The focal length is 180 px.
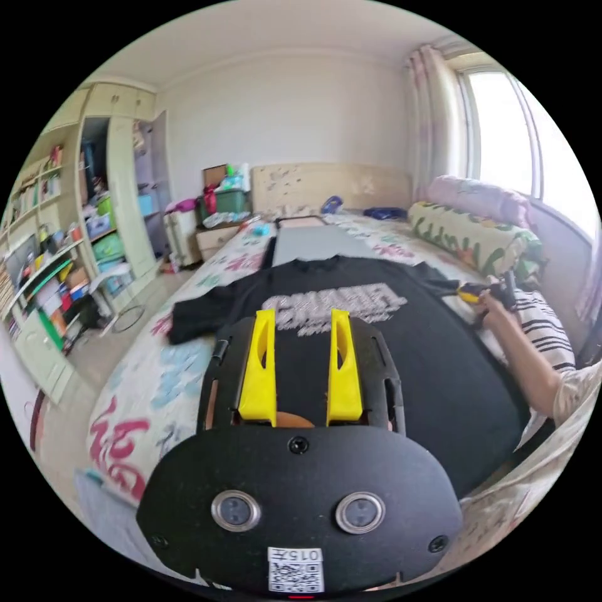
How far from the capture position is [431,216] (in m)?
1.298

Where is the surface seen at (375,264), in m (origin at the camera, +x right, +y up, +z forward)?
(0.382, 0.224, 0.871)

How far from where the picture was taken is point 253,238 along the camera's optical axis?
5.085 feet

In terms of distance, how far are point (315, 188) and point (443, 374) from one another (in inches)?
119.10

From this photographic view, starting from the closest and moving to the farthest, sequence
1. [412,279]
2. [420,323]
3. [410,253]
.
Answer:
[420,323]
[412,279]
[410,253]

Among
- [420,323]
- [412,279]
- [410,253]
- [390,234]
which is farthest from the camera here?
[390,234]

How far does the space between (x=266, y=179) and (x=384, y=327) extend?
298.0cm

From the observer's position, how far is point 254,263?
3.340 feet

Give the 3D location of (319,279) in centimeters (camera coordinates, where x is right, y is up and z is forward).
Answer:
(7.3, 12.5, 77.5)

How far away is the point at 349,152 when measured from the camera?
7.218 feet

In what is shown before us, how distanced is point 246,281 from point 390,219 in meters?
2.492

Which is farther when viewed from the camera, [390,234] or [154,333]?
[390,234]

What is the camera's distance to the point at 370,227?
68.76 inches

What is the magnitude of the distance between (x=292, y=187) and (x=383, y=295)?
105.66 inches

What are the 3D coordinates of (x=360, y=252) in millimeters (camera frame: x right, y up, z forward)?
(367, 353, 1066)

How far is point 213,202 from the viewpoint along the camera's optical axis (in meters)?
2.187

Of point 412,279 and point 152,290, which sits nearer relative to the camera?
point 412,279

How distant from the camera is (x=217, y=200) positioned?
7.216ft

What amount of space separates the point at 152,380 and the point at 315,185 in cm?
311.6

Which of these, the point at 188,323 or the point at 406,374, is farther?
the point at 188,323

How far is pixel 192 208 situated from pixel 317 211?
6.762 feet

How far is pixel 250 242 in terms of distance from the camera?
1.440 meters

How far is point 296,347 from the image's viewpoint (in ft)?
1.597
